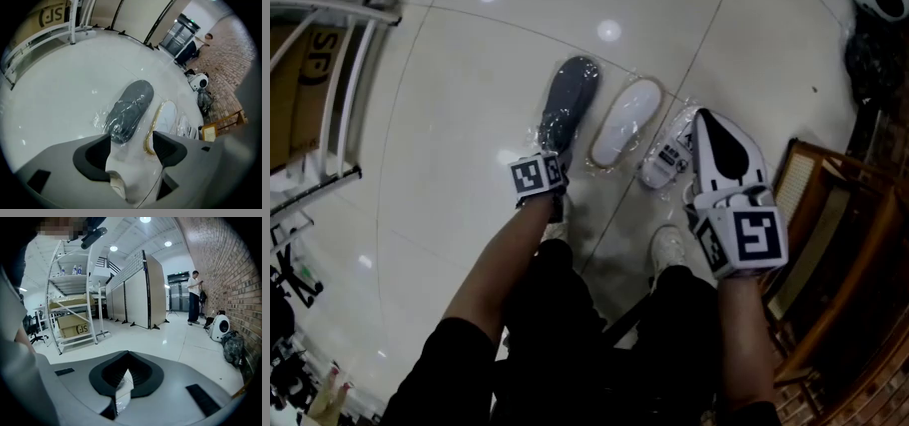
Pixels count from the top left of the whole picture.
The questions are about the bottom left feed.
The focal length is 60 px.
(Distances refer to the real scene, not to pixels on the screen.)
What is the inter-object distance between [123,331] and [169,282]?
5601 mm

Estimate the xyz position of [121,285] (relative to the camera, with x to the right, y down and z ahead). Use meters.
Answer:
(-0.255, -1.147, 1.832)

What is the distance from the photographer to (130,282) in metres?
1.489

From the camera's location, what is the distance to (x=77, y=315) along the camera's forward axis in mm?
659

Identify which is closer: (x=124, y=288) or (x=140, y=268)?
(x=140, y=268)

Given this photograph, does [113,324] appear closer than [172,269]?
Yes

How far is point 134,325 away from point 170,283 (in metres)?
5.196

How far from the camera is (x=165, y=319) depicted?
1700mm

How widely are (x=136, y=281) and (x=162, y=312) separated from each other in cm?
100.9

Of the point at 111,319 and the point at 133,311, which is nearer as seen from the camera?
the point at 133,311

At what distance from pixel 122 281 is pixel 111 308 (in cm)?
138.6

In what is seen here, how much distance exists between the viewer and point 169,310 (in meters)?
4.535

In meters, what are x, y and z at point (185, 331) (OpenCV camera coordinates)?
(1.106, 0.229, 0.956)

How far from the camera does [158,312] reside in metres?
1.354

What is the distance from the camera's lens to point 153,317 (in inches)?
48.80

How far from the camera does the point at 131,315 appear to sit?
1.742 metres

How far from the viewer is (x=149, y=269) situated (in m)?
1.017
